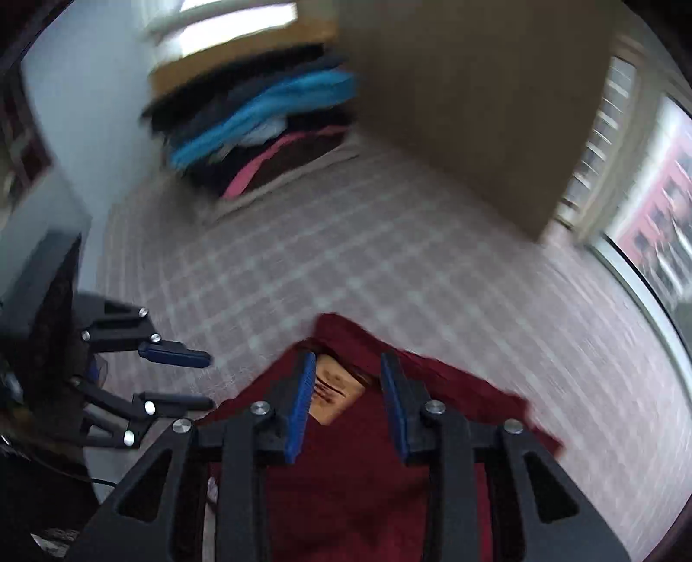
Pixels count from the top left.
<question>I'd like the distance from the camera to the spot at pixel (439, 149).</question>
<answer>0.361 meters.</answer>
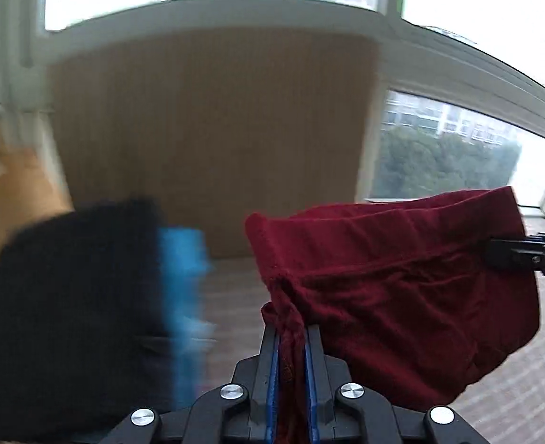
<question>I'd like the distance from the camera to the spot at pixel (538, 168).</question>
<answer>0.689 meters.</answer>
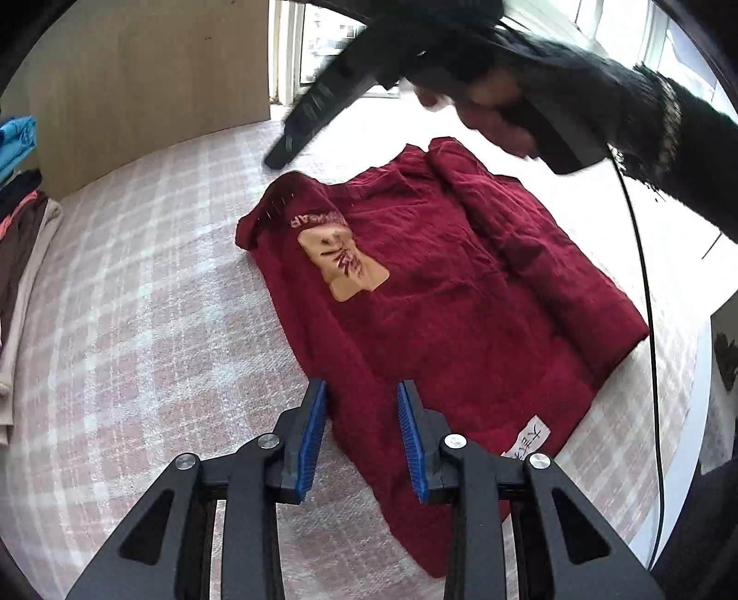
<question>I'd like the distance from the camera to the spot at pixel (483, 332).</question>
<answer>0.150 meters.</answer>
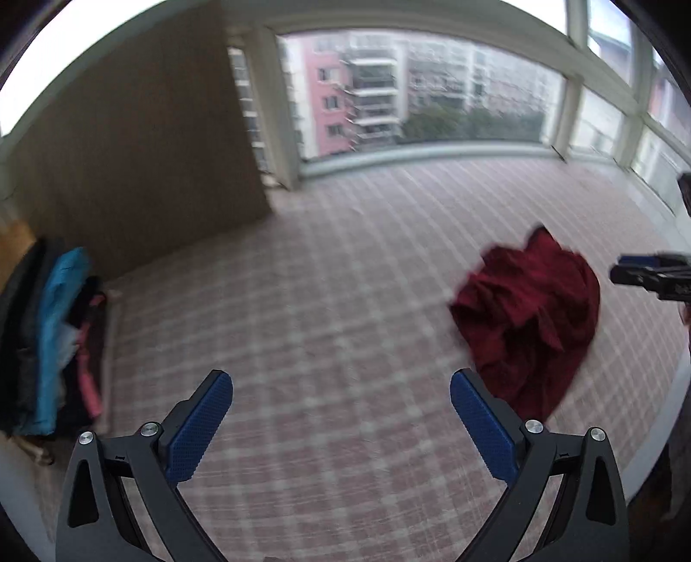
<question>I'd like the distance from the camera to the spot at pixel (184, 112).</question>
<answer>0.269 meters.</answer>
